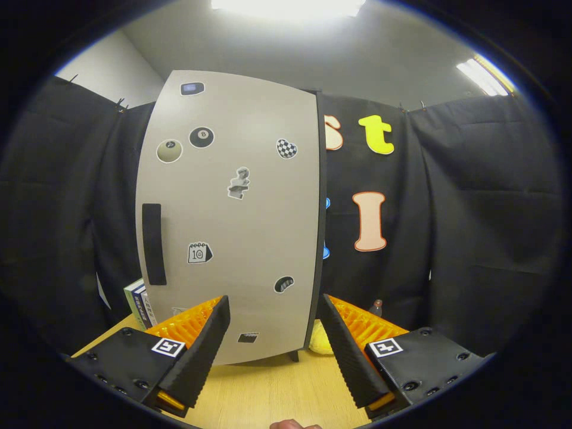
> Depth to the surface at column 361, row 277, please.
The distance from the camera to the surface at column 361, row 277 is 78.1 cm.
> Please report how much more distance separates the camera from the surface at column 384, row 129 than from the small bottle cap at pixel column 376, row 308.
The range offset of the surface at column 384, row 129 beyond the small bottle cap at pixel column 376, row 308 is 27.9 cm.
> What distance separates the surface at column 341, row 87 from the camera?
Relative to the camera, the surface at column 341, row 87 sits at a depth of 86.2 cm.
